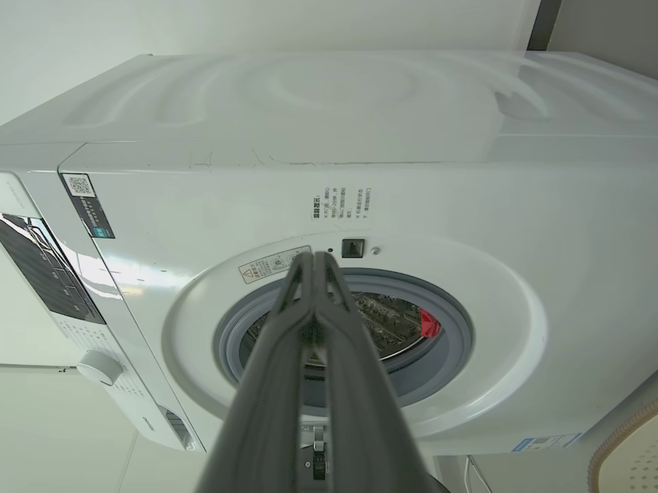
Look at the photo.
[request] Guess how far the spot at pixel 68,177 is from the lens. In inches, please. Answer in a sentence.
[reply] The estimated depth of the spot at pixel 68,177 from the camera is 10.0 inches.
[request] Less than 5 inches from the camera: is that where the spot at pixel 445,175 is? Reply YES or NO.
[reply] NO
[request] Which one's further back, the spot at pixel 25,76 or the spot at pixel 613,407? Answer in a sentence.
[reply] Of the spot at pixel 25,76 and the spot at pixel 613,407, the one sitting further away is the spot at pixel 25,76.
[request] Less than 25 inches from the camera: is that where the spot at pixel 208,128 is? Reply YES or NO.
[reply] YES
[request] Report the depth value at the spot at pixel 139,314. In inches, please. Answer in a sentence.
[reply] The spot at pixel 139,314 is at a depth of 14.4 inches.
